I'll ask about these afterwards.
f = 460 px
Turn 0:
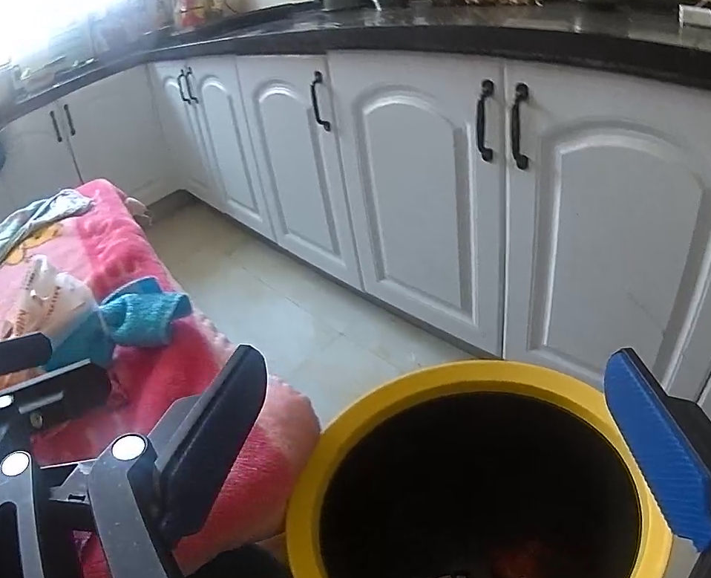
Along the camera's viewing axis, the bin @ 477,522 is 44.1 centimetres out.
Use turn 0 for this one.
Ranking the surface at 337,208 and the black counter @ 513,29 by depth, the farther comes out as the surface at 337,208.
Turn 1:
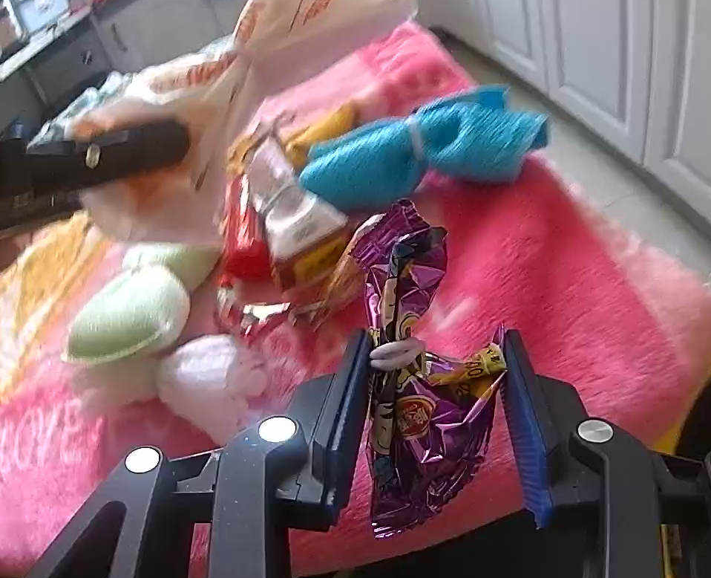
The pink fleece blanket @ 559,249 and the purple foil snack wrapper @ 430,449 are 16.0 centimetres apart.
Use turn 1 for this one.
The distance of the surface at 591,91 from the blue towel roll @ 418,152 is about 88.3 centimetres.
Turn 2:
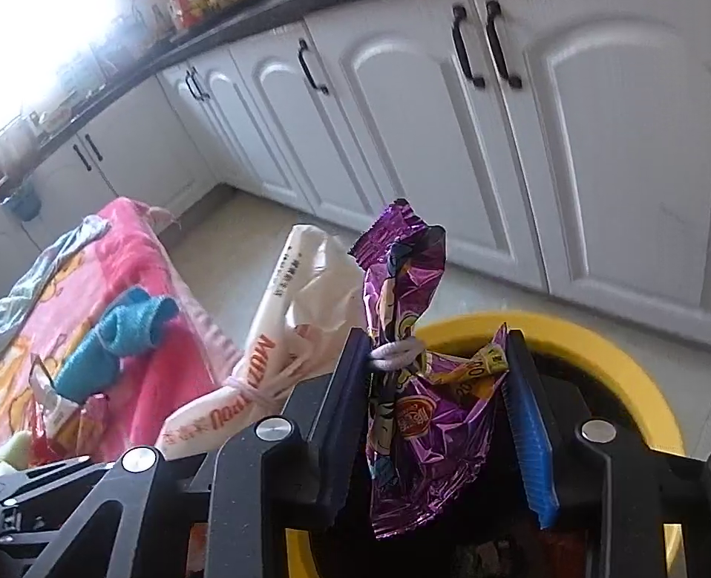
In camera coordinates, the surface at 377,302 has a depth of 11.3 centimetres.
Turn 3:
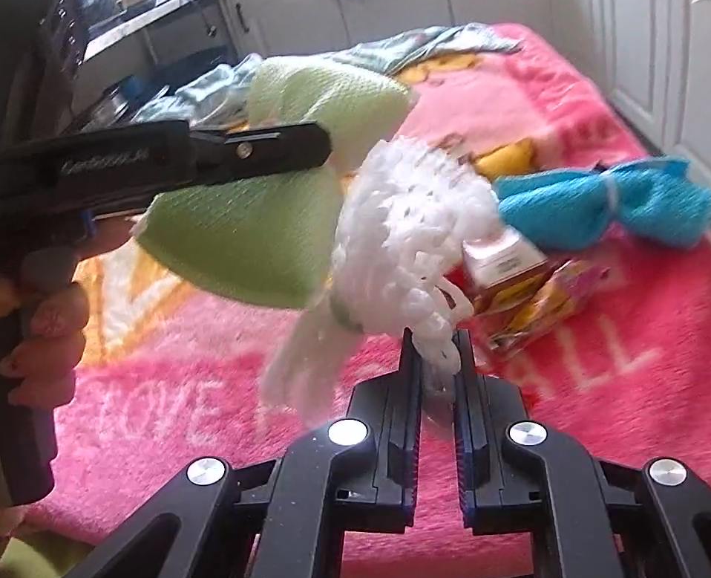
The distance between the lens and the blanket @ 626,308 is 24.6 centimetres.
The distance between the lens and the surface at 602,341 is 23.8 centimetres.
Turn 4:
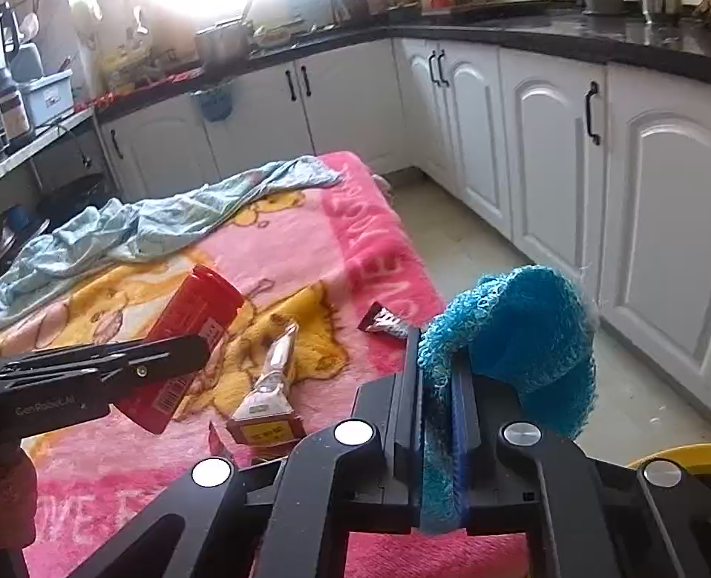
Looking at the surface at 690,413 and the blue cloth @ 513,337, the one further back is the surface at 690,413.
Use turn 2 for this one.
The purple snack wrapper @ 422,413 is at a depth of 10.9 centimetres.
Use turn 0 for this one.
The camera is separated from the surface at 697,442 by 6.8 centimetres.
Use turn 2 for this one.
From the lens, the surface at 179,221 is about 193.1 centimetres away.
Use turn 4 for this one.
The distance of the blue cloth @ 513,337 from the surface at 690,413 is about 97.6 centimetres.
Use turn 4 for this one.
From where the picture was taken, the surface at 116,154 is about 163.8 centimetres away.
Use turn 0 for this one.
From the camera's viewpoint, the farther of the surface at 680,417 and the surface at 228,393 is the surface at 228,393.
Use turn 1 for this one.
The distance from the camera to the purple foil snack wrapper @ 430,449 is 10.9 centimetres.
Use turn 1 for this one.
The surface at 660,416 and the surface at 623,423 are 2.1 centimetres apart.
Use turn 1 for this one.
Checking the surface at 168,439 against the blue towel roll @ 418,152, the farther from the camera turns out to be the blue towel roll @ 418,152.
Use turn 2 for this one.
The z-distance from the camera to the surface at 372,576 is 32.5 centimetres.
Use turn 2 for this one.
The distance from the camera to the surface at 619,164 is 49.3 centimetres.
